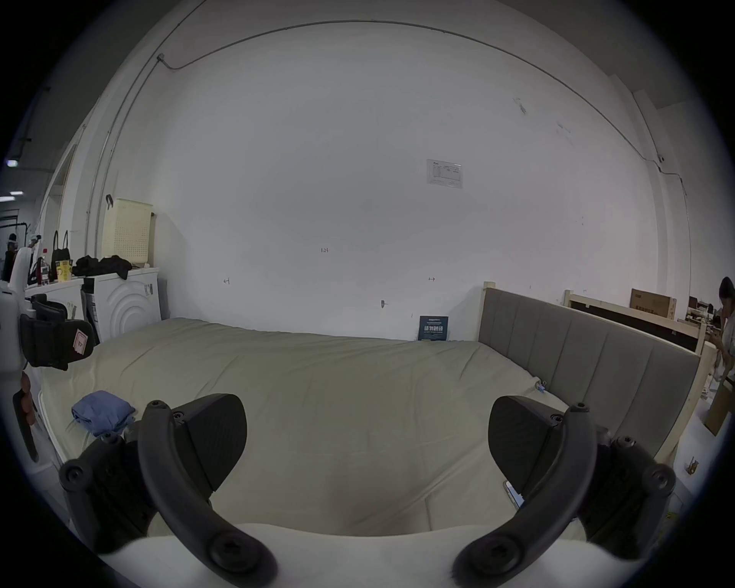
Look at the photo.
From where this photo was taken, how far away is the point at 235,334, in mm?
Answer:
995
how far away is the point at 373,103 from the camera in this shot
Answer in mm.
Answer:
1026
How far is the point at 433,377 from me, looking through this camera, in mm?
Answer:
729
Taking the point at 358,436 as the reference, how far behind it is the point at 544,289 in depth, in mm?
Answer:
768
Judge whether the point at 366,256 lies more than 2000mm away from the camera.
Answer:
no
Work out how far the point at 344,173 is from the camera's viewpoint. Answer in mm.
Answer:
1110
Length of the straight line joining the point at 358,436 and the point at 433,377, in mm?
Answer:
383
